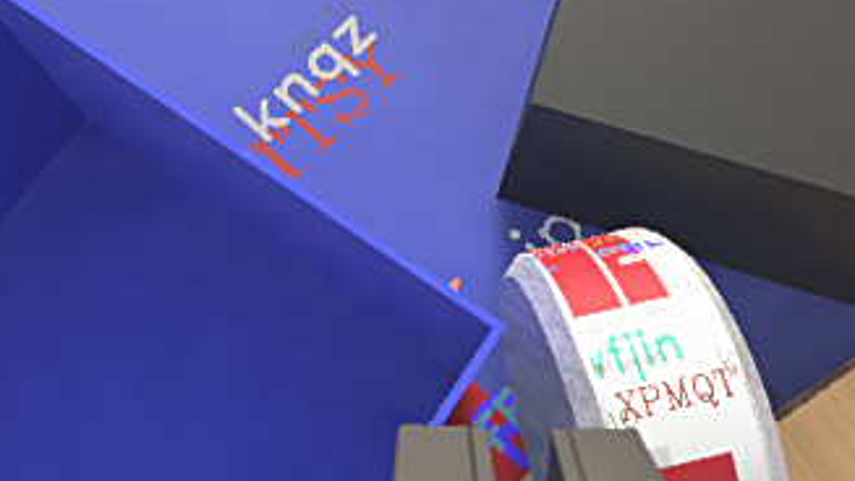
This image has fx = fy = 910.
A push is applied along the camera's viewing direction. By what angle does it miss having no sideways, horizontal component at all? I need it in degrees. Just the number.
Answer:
14
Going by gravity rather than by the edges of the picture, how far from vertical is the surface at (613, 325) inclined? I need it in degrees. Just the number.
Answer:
64
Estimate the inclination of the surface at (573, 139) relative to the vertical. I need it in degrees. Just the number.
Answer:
0
